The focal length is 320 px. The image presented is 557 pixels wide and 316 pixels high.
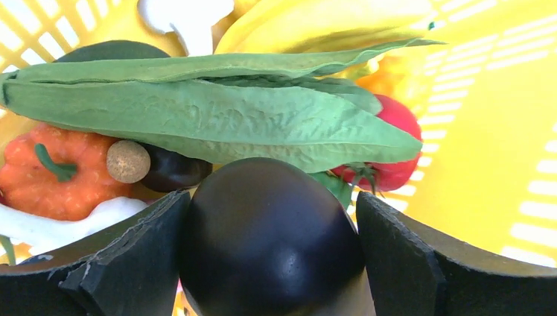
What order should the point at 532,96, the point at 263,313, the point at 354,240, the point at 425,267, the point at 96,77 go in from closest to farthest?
the point at 425,267
the point at 263,313
the point at 354,240
the point at 96,77
the point at 532,96

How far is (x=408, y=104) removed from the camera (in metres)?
0.27

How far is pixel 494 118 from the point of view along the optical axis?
0.25 m

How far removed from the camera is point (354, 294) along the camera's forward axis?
114 mm

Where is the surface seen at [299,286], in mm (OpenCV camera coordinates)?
(6, 40, 100)

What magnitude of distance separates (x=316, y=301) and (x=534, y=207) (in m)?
0.17

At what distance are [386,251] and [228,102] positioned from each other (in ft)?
0.40

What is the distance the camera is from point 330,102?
0.656 ft

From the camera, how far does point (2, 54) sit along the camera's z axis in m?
0.18

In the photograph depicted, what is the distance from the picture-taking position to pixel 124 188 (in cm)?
21.3

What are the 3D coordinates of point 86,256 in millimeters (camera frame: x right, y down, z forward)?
(-46, 23, 76)

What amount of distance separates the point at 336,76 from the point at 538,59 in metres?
0.16

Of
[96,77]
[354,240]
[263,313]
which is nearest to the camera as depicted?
[263,313]

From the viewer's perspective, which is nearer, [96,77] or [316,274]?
[316,274]

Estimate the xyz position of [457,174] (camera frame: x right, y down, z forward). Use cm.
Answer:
(13.3, 1.3, 24.1)

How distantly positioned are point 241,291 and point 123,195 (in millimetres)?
147

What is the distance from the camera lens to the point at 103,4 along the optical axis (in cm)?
23.9

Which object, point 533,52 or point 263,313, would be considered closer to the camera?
point 263,313

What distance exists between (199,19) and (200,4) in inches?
0.50

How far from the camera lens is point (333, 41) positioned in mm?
220

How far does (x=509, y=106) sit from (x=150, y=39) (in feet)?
0.96

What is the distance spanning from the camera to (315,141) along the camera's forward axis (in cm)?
20.3
